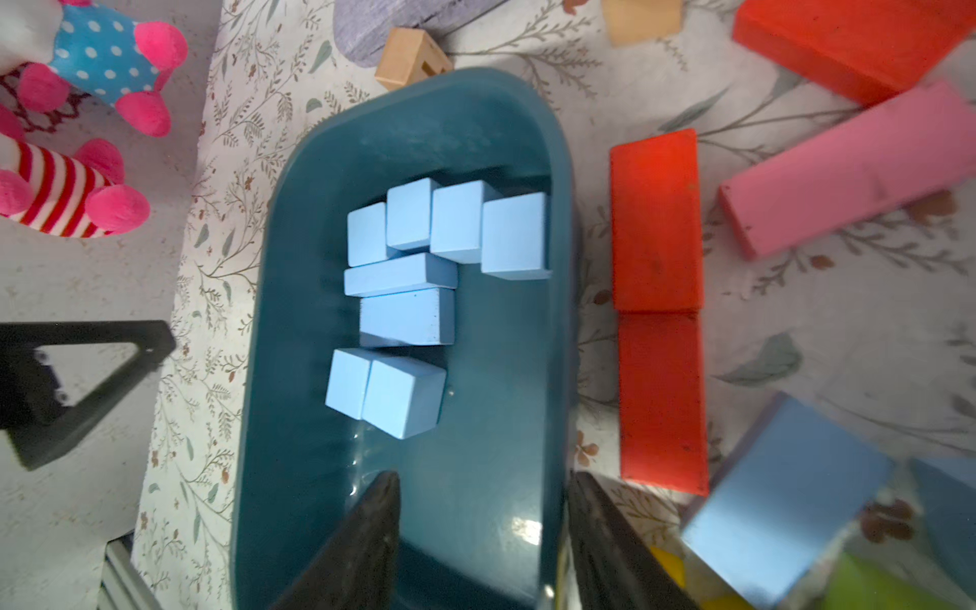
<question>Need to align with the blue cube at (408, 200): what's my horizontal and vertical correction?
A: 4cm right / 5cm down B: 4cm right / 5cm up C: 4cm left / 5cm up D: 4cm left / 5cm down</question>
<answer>C</answer>
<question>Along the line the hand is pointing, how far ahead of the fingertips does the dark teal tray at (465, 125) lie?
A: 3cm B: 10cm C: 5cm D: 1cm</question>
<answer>B</answer>
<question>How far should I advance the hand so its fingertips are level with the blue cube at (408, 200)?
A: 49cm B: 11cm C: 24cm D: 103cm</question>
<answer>B</answer>
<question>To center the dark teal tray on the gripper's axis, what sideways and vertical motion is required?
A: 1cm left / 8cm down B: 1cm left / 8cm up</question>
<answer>B</answer>
